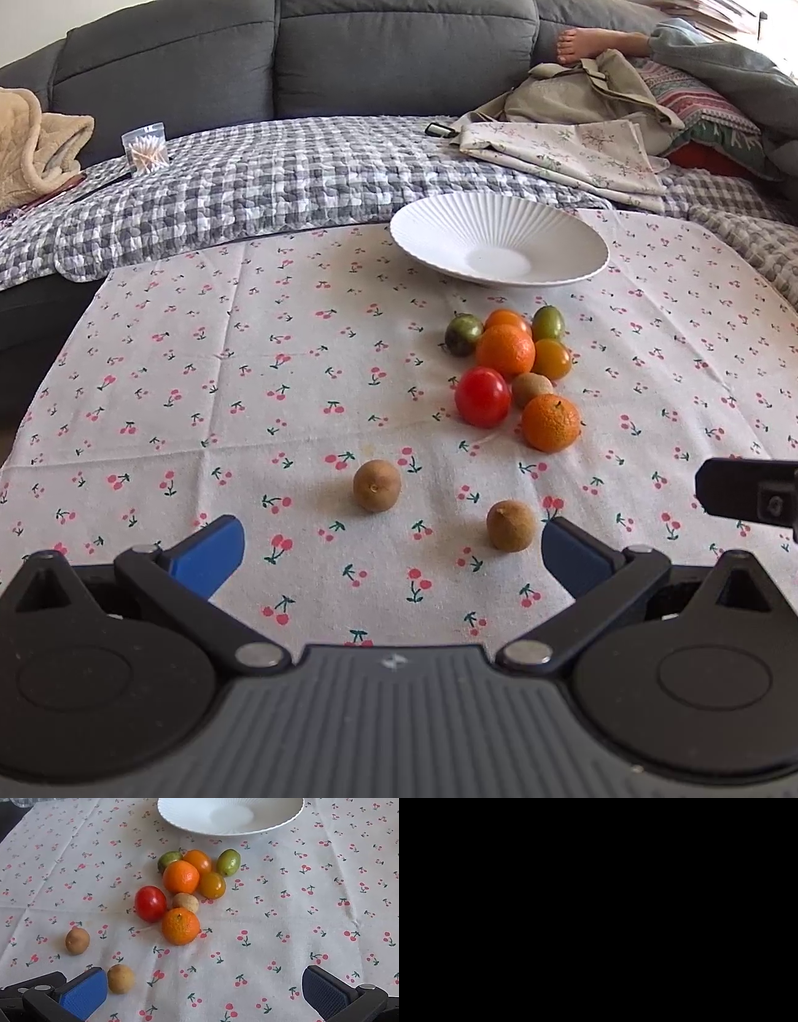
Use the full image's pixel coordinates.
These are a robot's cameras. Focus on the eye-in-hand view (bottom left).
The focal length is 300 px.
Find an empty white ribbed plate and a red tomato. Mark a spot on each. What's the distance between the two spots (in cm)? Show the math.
Empty white ribbed plate: pixel (286, 817), depth: about 39.0 cm
Red tomato: pixel (150, 903), depth: about 30.5 cm
Gap in the image plane: about 20.3 cm
Depth gap = 39.0 - 30.5 = 8.5 cm
Total distance = sqrt(gap in the image plane^2 + depth gap^2) = sqrt(20.3^2 + 8.5^2) = 22.0 cm
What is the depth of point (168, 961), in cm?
28.3
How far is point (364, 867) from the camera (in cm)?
35.2
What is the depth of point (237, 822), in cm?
43.8
